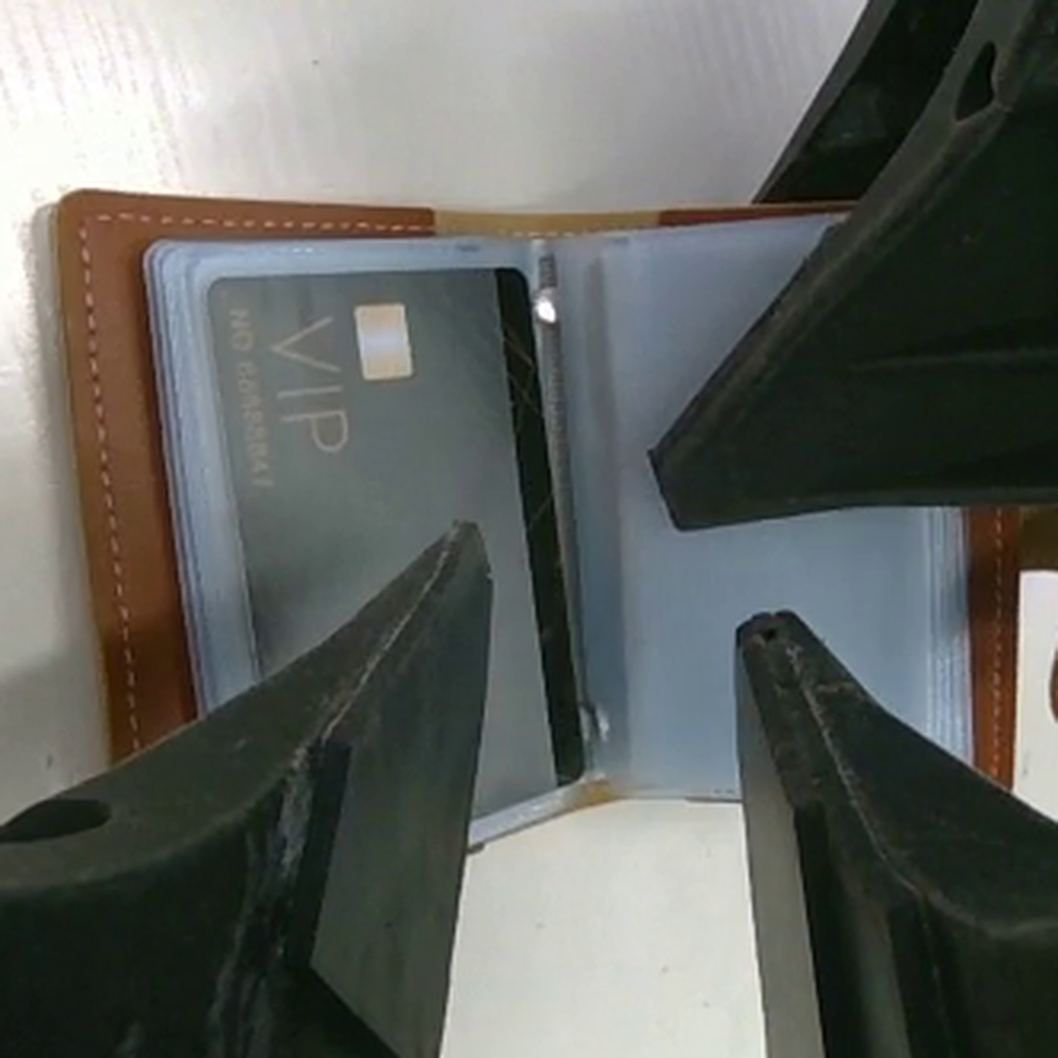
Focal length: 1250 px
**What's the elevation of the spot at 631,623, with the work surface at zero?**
about 2.1 centimetres

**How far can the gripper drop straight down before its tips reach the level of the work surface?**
about 6.1 centimetres

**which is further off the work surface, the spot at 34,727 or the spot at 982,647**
the spot at 982,647

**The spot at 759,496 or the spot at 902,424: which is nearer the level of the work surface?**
the spot at 759,496

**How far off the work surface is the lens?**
about 17.6 centimetres

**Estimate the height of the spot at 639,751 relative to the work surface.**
about 1.8 centimetres

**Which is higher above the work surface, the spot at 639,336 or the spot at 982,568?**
the spot at 982,568

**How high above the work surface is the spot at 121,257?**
about 0.0 centimetres

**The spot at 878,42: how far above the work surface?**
about 5.6 centimetres

